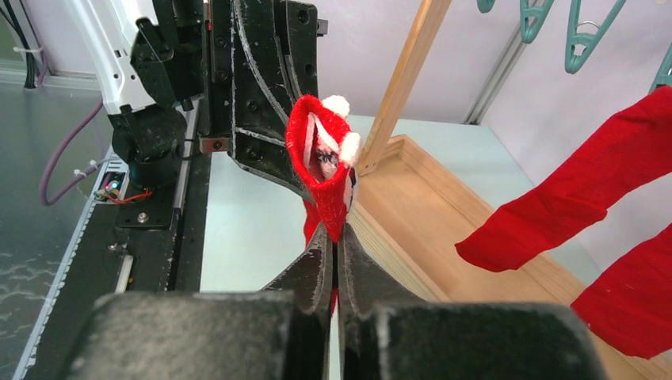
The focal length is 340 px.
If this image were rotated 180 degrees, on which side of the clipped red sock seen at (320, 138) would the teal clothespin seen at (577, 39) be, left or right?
Left
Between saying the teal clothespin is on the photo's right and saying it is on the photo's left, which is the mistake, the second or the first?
The second
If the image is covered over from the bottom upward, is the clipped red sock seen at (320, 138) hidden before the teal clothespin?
Yes
